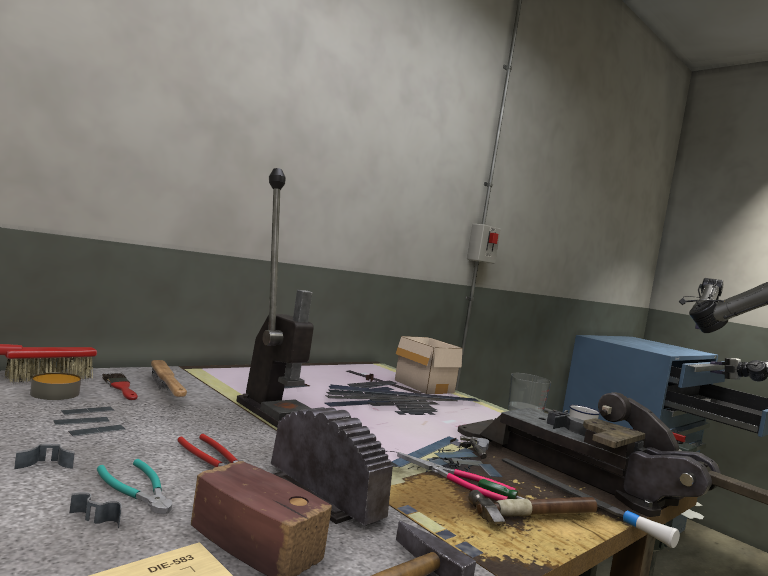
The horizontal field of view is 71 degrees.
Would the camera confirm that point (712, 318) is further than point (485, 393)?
No

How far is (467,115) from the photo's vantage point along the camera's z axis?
1.96 meters

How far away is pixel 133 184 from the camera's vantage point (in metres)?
1.23

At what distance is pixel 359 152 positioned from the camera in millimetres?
1652

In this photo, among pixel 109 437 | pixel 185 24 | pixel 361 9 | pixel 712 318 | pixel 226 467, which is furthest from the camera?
pixel 712 318

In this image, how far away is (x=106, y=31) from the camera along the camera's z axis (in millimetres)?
1153

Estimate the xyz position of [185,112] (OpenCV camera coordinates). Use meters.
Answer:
(-0.478, -0.422, 1.287)

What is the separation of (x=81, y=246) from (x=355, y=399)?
0.71 meters

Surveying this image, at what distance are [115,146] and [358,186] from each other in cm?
70.3

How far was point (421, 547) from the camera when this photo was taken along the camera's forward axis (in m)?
0.63

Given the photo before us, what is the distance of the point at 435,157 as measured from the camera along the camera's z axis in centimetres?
187.6

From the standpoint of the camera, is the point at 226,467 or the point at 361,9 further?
the point at 361,9

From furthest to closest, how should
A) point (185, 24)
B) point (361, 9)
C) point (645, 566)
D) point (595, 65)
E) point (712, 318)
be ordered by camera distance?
point (595, 65) > point (712, 318) > point (361, 9) > point (185, 24) > point (645, 566)

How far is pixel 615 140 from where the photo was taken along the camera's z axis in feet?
8.92

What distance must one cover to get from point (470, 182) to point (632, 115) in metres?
1.35

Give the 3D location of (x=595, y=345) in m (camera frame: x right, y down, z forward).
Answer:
(1.044, 0.284, 2.641)

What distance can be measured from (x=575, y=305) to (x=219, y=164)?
195.2 centimetres

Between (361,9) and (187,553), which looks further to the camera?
(361,9)

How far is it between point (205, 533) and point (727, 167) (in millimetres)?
3396

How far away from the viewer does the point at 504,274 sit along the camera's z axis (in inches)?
88.56

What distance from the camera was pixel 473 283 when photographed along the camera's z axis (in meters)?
2.09

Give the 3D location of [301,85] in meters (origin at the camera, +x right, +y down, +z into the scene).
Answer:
(-0.229, -0.562, 1.485)

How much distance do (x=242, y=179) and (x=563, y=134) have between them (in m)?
1.59
